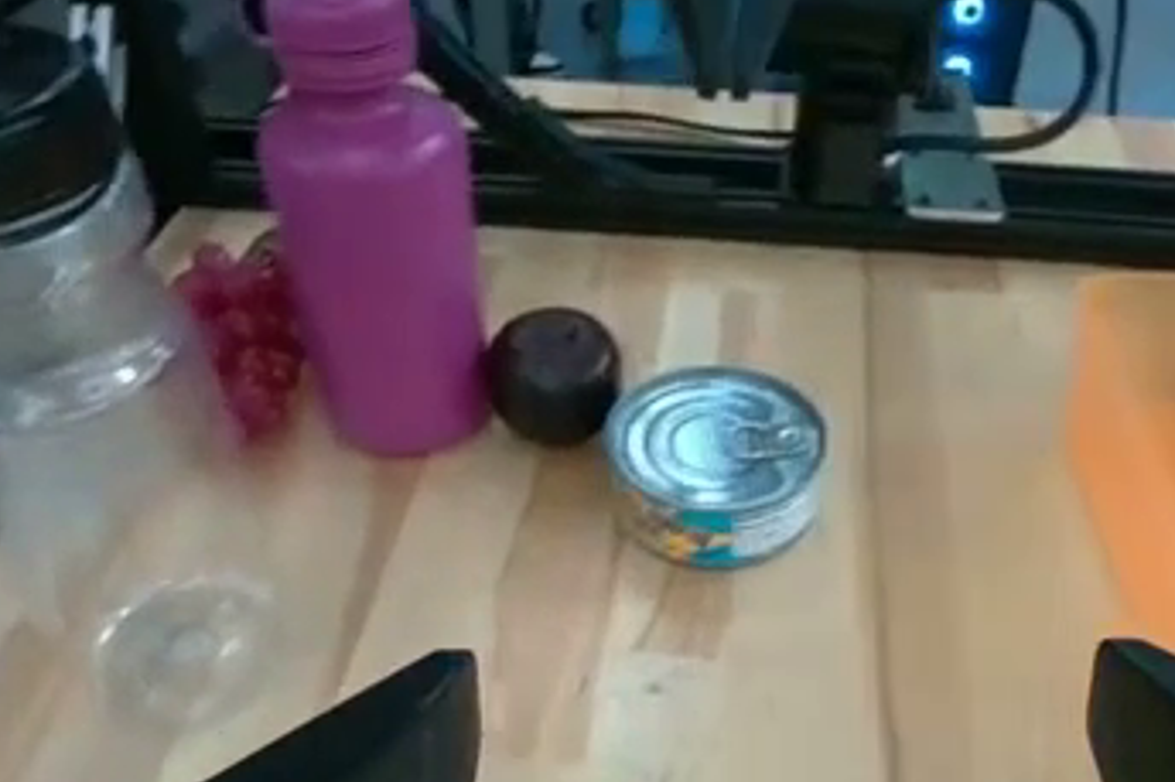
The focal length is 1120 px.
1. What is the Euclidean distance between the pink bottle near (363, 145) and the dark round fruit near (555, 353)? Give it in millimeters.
They're about 107 millimeters apart.
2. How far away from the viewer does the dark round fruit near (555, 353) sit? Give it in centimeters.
Its depth is about 44.4 centimeters.
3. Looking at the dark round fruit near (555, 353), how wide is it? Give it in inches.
It's about 2.1 inches across.
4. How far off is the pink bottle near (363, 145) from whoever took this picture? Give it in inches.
Approximately 14.8 inches.
